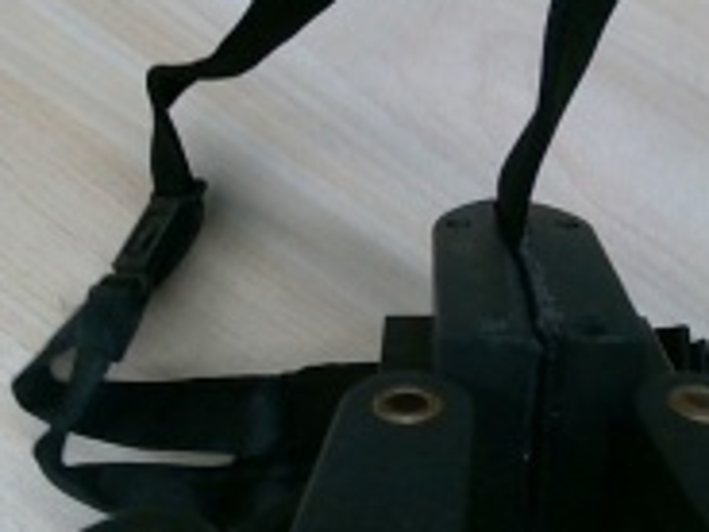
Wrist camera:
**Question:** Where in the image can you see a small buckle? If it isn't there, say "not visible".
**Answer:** (152, 240)

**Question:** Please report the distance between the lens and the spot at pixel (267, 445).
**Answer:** The camera is separated from the spot at pixel (267, 445) by 6.8 inches.

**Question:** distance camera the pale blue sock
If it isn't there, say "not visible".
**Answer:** not visible

